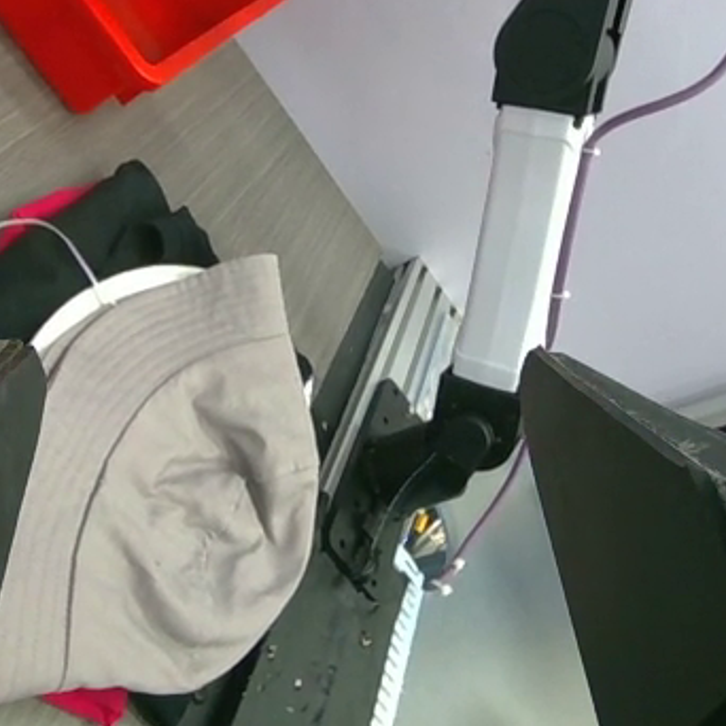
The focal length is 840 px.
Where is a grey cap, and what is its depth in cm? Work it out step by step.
Pixel: (166, 519)
Edges: (129, 687), (216, 267)
Apparent span = sqrt((216 - 129)**2 + (687 - 267)**2) = 429 px
True span ~ 23.9 cm
Distance from the camera = focal length * true span / apparent span = 840 * 23.9 / 429 = 46.8 cm
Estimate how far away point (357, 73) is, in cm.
84.0
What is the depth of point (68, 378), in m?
0.41
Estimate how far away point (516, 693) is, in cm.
70.4
